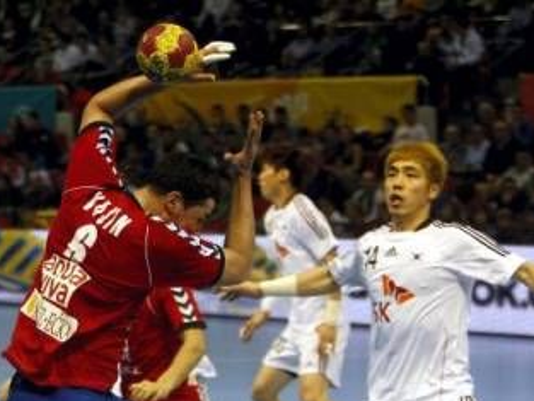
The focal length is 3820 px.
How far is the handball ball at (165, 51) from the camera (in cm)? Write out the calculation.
Edge pixels: (135, 54), (201, 54)
Physical size ≈ 21.2 cm
Apparent size = 201 - 135 = 66 px
Depth = focal length * physical size / apparent size = 3820 * 21.2 / 66 = 1227.0 cm
